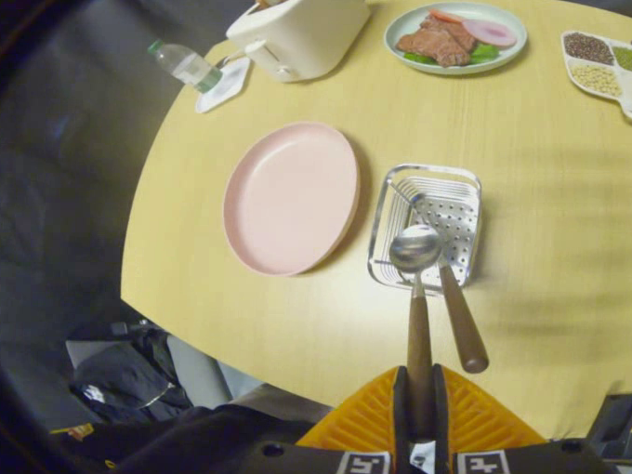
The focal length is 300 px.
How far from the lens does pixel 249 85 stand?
51.7 cm

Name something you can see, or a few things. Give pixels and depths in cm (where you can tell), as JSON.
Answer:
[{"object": "pink plate", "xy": [291, 198], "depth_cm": 39.9}, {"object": "wire cutlery holder", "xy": [431, 215]}, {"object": "fork", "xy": [447, 277]}, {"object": "cream toaster", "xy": [301, 23]}, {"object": "round worktop", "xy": [566, 212], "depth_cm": 23.1}, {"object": "water bottle", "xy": [185, 64]}]

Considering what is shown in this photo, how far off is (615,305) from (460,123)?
0.299m

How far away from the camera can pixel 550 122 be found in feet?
0.819

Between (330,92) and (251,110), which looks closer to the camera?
(330,92)

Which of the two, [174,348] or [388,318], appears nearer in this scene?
[388,318]

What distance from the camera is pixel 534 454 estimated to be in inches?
1.77

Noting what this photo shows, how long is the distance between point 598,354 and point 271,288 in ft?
1.321

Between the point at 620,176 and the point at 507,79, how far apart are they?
0.201 meters

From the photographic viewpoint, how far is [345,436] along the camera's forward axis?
0.082 meters

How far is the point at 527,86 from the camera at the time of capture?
0.881 feet

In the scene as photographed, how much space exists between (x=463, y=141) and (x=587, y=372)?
33.3 centimetres

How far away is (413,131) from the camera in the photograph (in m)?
0.335

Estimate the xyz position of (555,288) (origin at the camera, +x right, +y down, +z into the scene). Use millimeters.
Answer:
(230, 59, 227)

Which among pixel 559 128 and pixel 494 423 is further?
pixel 559 128

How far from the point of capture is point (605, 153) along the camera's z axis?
211 mm

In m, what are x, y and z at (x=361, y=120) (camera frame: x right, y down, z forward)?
(0.049, -0.176, 0.375)

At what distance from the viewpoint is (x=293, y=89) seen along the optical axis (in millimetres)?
452
